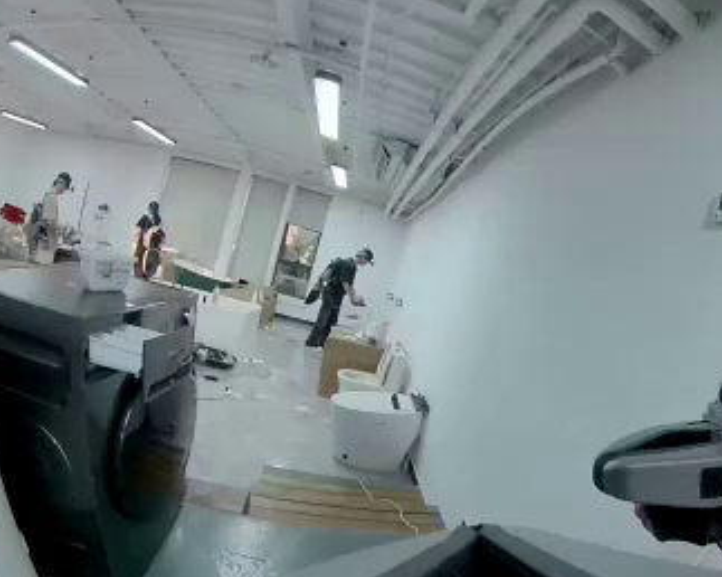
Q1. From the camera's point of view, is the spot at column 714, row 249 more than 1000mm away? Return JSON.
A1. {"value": false}

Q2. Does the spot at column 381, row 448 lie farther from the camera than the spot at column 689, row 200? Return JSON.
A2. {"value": true}

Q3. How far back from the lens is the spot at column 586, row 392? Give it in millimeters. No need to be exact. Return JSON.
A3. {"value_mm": 867}

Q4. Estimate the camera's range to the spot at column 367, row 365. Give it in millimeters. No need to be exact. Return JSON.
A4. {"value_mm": 3332}

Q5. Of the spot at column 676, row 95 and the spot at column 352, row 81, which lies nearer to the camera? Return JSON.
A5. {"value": "spot at column 676, row 95"}

